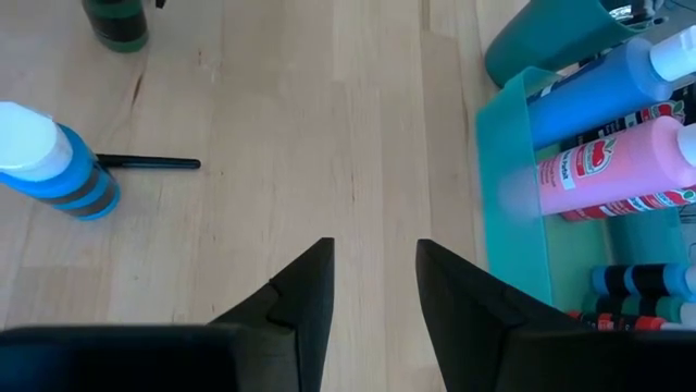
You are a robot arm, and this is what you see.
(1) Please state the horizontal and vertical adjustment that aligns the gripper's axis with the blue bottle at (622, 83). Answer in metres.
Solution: Right 0.180 m / up 0.042 m.
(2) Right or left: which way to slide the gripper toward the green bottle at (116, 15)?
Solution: Left.
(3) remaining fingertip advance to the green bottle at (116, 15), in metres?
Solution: 0.145 m.
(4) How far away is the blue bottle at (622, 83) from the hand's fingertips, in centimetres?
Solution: 24.3 cm.
